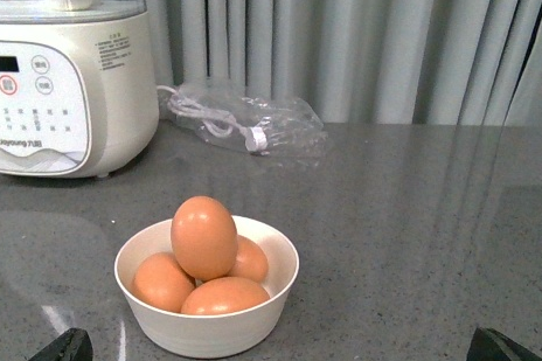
The white machine near (43, 67) is fixed. To meet it, should the white bowl near (187, 335) go farther from the camera or closer to the camera? Reply with one of those two words. farther
Which way does the egg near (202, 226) need to move relative to the camera to reach the white machine near (43, 67), farther or closer? farther
Given the white machine near (43, 67), is the egg left or right of it in the image? right
Which direction, right or left, gets the white machine near (43, 67) over to the white bowl near (187, 335)? right
Going by the picture alone, is the egg up or down from the white bowl near (187, 335)? One word. up
